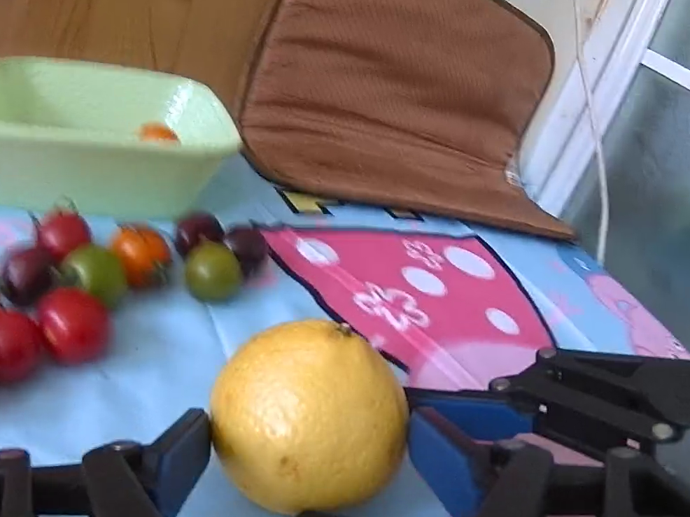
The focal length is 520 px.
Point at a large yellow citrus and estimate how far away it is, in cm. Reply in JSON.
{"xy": [308, 415], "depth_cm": 13.4}
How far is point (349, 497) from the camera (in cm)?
13.8
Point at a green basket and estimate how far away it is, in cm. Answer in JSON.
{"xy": [81, 166], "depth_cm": 24.2}
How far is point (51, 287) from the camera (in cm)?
19.5
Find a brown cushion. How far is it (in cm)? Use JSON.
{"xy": [396, 75], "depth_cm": 50.5}
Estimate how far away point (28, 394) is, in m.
0.167
